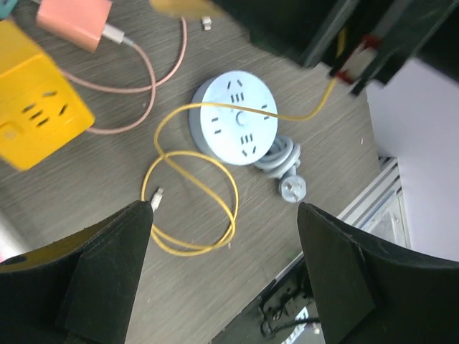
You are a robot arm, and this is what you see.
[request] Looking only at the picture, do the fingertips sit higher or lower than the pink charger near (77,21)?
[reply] lower
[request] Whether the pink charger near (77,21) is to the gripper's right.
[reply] no
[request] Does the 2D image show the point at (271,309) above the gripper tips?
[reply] no
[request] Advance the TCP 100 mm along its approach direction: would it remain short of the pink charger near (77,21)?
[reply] yes
